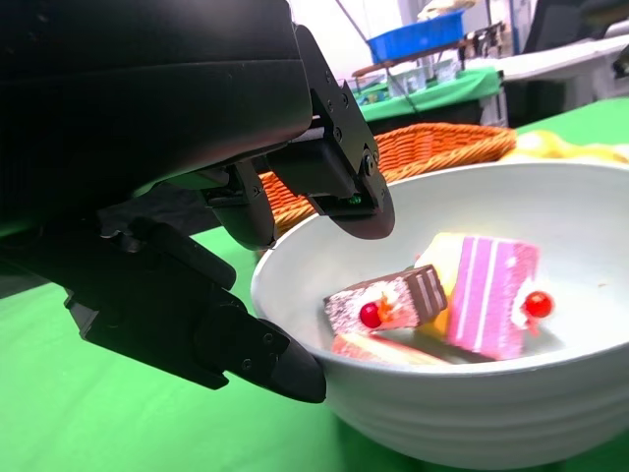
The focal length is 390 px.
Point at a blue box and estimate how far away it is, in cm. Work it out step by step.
Location: (409, 39)
Opposite edges: (372, 51), (462, 24)
Size in the image = √((462 − 372)² + (51 − 24)²) = 94 px
Physical size ≈ 25.3 cm
Distance = focal length × physical size ÷ size in the image = 390 × 25.3 ÷ 94 = 105.0 cm
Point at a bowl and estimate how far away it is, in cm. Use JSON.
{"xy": [532, 410], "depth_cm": 12.5}
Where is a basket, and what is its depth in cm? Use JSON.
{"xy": [416, 149], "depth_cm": 50.6}
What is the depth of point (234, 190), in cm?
15.7
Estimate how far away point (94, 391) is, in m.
0.303
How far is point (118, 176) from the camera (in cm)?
6.9
